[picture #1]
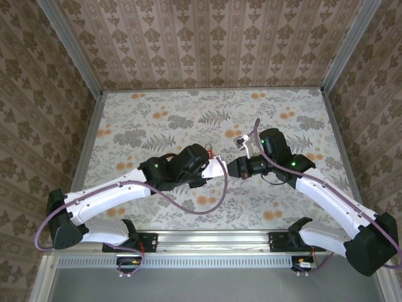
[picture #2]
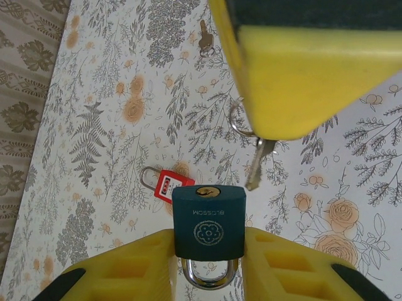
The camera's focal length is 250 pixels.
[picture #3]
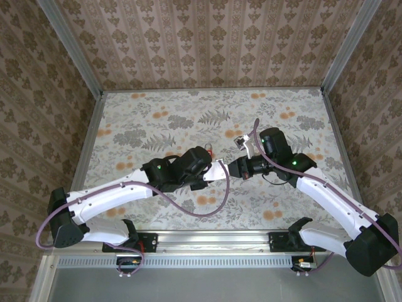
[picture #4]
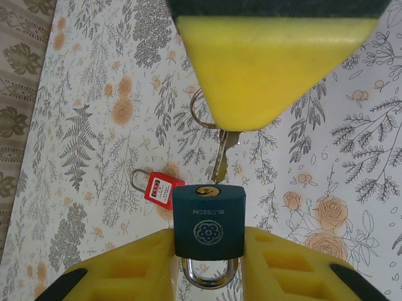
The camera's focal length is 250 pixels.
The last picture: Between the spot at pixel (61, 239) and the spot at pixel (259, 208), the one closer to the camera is the spot at pixel (259, 208).
